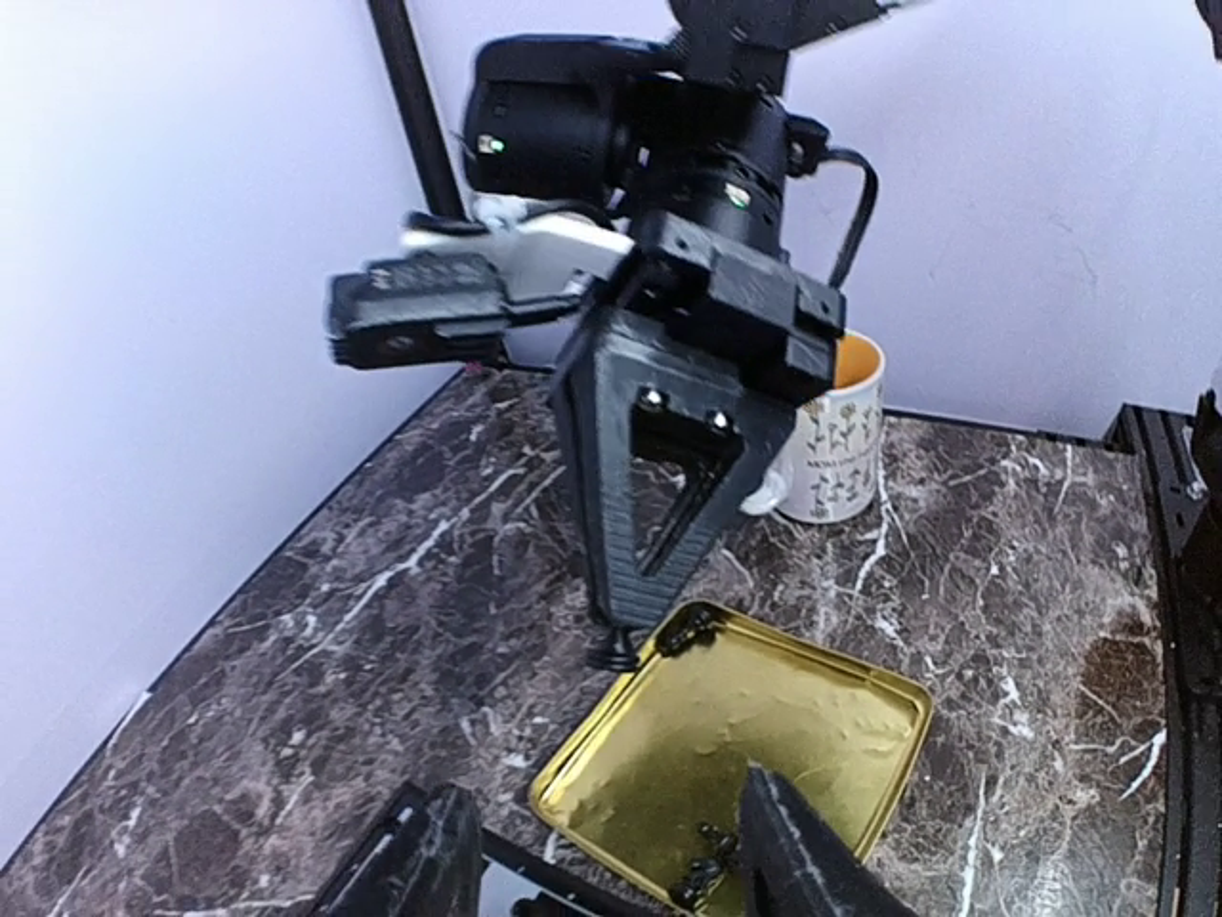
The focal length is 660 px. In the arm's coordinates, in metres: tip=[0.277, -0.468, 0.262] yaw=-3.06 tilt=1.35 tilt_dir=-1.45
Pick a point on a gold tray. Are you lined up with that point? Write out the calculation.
Gold tray: at (652, 768)
Going straight down, the gripper lands: below the image
Error right in the image ≈ -0.020 m
Error up in the image ≈ 0.128 m
Image right, in the arm's axes = (cos(yaw), sin(yaw)) = (cos(-3.06), sin(-3.06)) = (-0.997, -0.082)
Image up, in the arm's axes = (-sin(yaw), cos(yaw)) = (0.082, -0.997)
Move = error right × image right + error up × image up = -0.020 × (-0.997, -0.082) + 0.128 × (0.082, -0.997) = (0.030, -0.126) m
Target = tip + move = (0.277, -0.468) + (0.030, -0.126) = (0.307, -0.594) m
Length of the move = √(0.030² + (-0.126)²) = 0.130 m
Lined up (within 0.02 m)? 0.130 ≥ 0.02, so no
